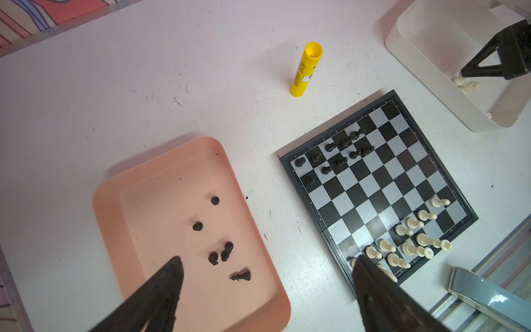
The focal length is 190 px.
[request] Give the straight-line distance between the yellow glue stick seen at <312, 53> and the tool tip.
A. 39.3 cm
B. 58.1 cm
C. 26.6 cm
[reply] C. 26.6 cm
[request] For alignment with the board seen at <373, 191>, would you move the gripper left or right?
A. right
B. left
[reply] A. right
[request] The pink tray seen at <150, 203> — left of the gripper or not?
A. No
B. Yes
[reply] B. Yes
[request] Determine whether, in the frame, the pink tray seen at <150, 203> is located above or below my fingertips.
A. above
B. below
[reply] A. above
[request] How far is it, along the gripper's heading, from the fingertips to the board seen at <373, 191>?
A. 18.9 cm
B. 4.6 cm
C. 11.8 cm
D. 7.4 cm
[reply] A. 18.9 cm
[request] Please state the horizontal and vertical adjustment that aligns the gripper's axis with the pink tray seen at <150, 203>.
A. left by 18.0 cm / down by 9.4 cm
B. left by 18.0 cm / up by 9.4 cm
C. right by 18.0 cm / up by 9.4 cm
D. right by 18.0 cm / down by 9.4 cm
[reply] A. left by 18.0 cm / down by 9.4 cm
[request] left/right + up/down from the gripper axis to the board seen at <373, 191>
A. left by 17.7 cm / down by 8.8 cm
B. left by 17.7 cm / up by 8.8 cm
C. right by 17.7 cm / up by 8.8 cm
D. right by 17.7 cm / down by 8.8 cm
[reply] D. right by 17.7 cm / down by 8.8 cm
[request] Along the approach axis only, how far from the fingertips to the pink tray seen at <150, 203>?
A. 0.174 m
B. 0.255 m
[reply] A. 0.174 m
